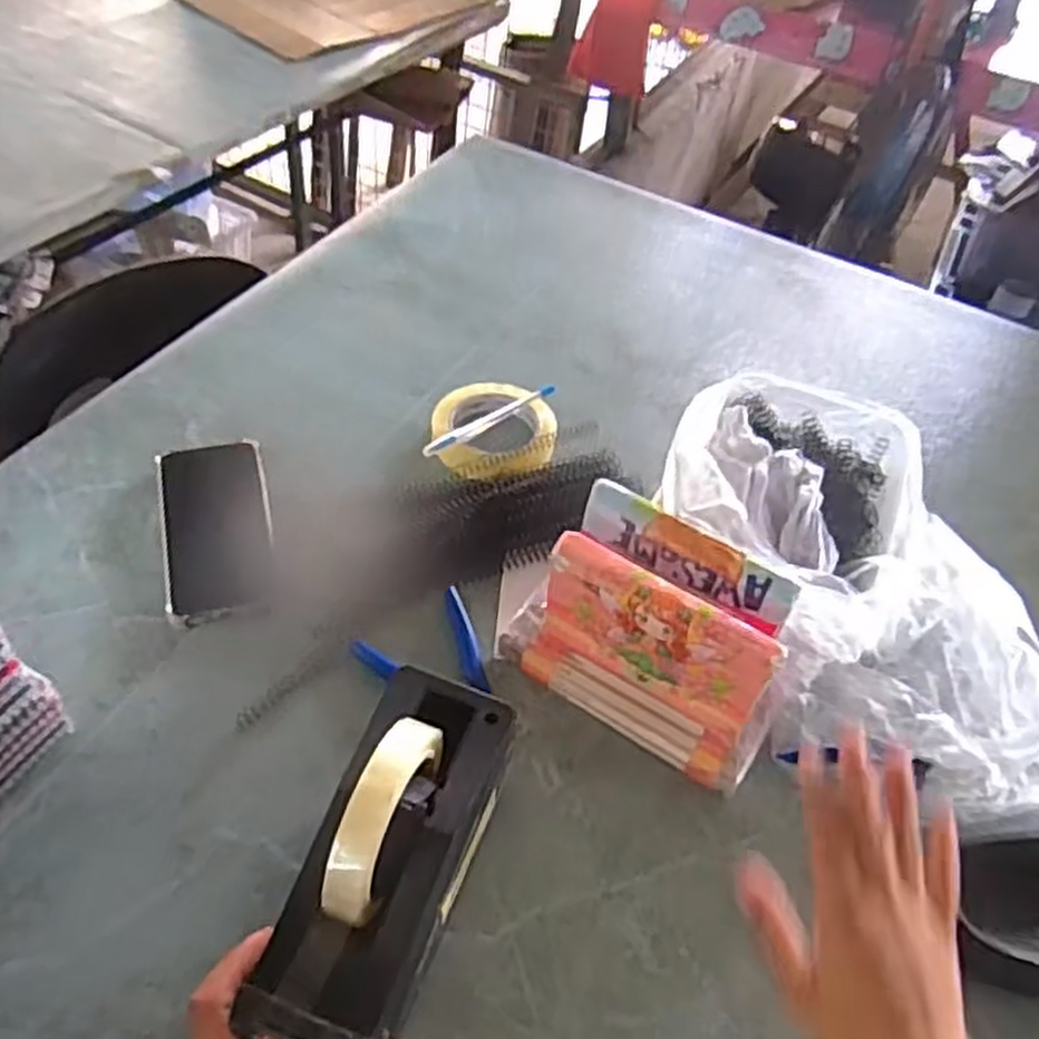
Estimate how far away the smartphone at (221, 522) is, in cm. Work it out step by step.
Opposite edges: (206, 446), (218, 616)
Actual span parallel to the image plane: about 13.1 cm
Span in the image = sqrt((218 - 206)^2 + (616 - 446)^2) = 170 px
Focal length: about 860 px
Distance = focal length * actual span / span in the image = 860 * 13.1 / 170 = 66.3 cm
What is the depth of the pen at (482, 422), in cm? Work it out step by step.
Opposite edges: (423, 453), (555, 390)
Actual span parallel to the image plane: about 12.9 cm
Span in the image = sqrt((555 - 423)^2 + (453 - 390)^2) = 146 px
Distance = focal length * actual span / span in the image = 860 * 12.9 / 146 = 76.0 cm
